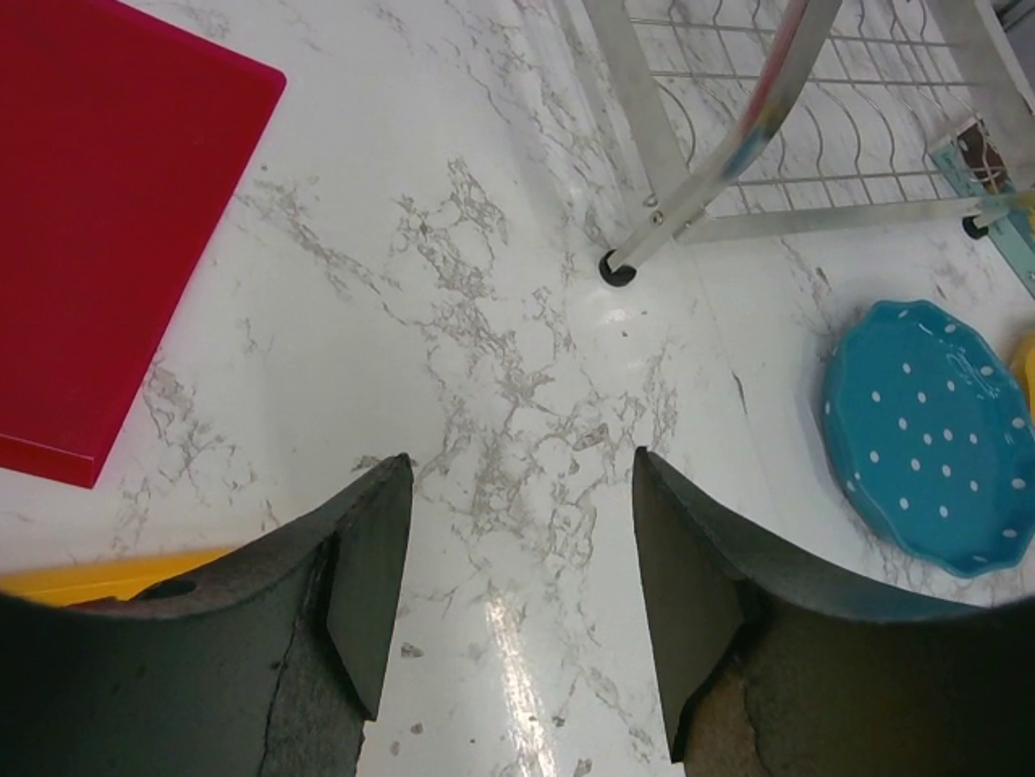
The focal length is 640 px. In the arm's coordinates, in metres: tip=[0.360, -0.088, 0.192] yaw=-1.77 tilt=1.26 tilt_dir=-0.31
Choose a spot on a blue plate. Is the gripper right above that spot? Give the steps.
Blue plate: at (925, 413)
Where the gripper would land: (403, 551)
Gap right in the picture ≈ 0.366 m
Gap up in the picture ≈ 0.107 m
Picture right, in the arm's axes = (cos(yaw), sin(yaw)) = (cos(-1.77), sin(-1.77)) = (-0.198, -0.980)
Picture up, in the arm's axes = (-sin(yaw), cos(yaw)) = (0.980, -0.198)
Move = gap right * picture right + gap up * picture up = 0.366 * (-0.198, -0.980) + 0.107 * (0.980, -0.198) = (0.032, -0.380) m
Target = tip + move = (0.360, -0.088) + (0.032, -0.380) = (0.392, -0.468) m
Length of the move = sqrt(0.032^2 + (-0.380)^2) = 0.381 m
Lined up (within 0.02 m)? 0.381 >= 0.02, so no
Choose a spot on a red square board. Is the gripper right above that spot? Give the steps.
Red square board: at (135, 120)
Where the gripper would land: (403, 551)
Gap right in the picture ≈ -0.152 m
Gap up in the picture ≈ 0.206 m
Picture right, in the arm's axes = (cos(yaw), sin(yaw)) = (cos(-1.77), sin(-1.77)) = (-0.198, -0.980)
Picture up, in the arm's axes = (-sin(yaw), cos(yaw)) = (0.980, -0.198)
Move = gap right * picture right + gap up * picture up = -0.152 * (-0.198, -0.980) + 0.206 * (0.980, -0.198) = (0.232, 0.108) m
Target = tip + move = (0.360, -0.088) + (0.232, 0.108) = (0.592, 0.020) m
Length of the move = sqrt(0.232^2 + 0.108^2) = 0.256 m
Lined up (within 0.02 m)? 0.256 >= 0.02, so no
